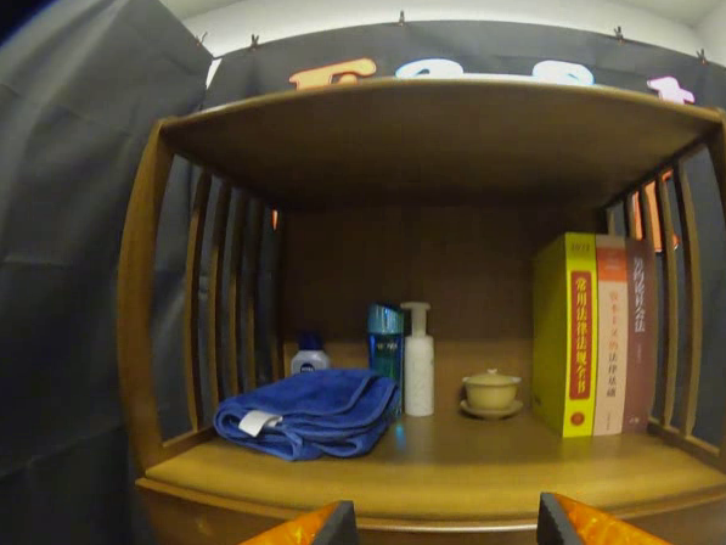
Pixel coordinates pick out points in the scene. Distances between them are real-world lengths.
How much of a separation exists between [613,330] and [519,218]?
30.1 centimetres

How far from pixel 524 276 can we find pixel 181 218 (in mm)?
862

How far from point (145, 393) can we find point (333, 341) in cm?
36.0

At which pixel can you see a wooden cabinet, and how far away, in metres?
(440, 146), 0.458 metres

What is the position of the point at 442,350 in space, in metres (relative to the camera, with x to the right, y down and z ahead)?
(0.127, 0.146, 0.628)

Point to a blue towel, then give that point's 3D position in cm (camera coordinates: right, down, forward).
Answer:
[305,411], at (-6.7, 16.7, 40.2)

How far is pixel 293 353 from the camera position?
679mm

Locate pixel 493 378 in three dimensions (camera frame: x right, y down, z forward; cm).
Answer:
(18.2, 17.0, 52.1)

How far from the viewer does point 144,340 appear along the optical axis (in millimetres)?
388

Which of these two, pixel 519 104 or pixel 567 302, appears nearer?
pixel 519 104

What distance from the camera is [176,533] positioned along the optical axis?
0.275 meters

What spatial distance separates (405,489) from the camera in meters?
0.295

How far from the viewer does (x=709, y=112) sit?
0.260 metres

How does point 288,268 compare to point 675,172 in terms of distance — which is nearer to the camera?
point 675,172

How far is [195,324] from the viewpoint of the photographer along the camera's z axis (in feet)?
1.561

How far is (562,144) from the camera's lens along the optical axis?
40.6 centimetres

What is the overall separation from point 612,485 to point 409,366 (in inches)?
14.40

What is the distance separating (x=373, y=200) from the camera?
0.659 m

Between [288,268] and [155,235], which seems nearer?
[155,235]
